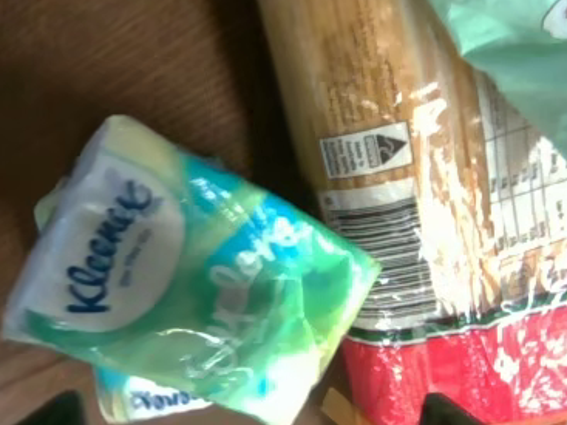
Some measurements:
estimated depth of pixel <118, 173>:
3.7 in
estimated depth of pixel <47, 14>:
5.5 in
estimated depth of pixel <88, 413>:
7.0 in
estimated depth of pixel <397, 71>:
4.8 in
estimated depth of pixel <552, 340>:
6.0 in
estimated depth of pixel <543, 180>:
5.3 in
